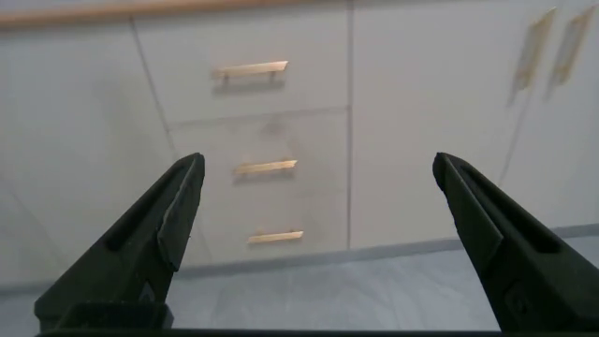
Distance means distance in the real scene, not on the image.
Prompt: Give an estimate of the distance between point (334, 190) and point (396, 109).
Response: Approx. 26.2 cm.

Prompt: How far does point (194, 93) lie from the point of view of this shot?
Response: Approx. 64.3 cm.

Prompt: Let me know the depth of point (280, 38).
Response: Approx. 60.4 cm.

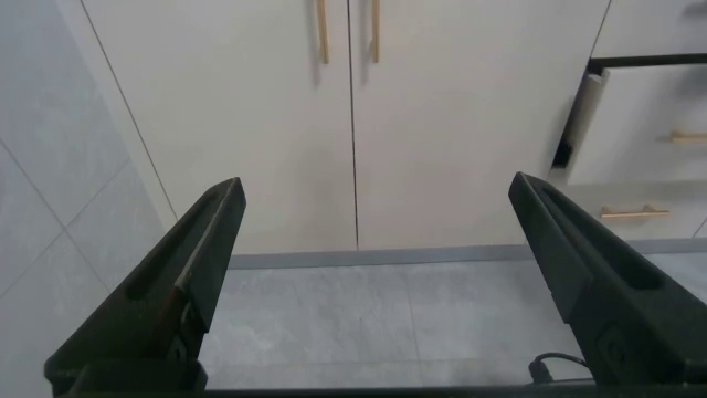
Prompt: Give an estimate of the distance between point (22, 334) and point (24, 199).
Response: Approx. 18.2 cm.

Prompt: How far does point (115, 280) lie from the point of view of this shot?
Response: Approx. 66.4 cm.

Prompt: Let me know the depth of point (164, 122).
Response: Approx. 67.1 cm.

